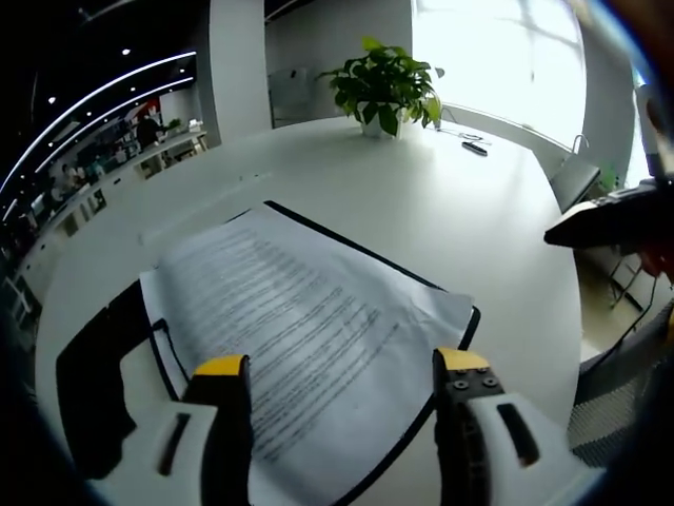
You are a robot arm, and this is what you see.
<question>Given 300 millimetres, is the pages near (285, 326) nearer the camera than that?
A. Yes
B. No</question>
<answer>A.</answer>
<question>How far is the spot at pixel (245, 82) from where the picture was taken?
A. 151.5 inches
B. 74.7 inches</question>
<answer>B.</answer>
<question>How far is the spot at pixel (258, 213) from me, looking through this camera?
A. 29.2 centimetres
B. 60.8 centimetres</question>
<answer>A.</answer>
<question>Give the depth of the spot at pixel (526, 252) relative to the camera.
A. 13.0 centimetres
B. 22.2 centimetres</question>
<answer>B.</answer>
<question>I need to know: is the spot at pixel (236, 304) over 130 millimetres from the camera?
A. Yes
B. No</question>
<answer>A.</answer>
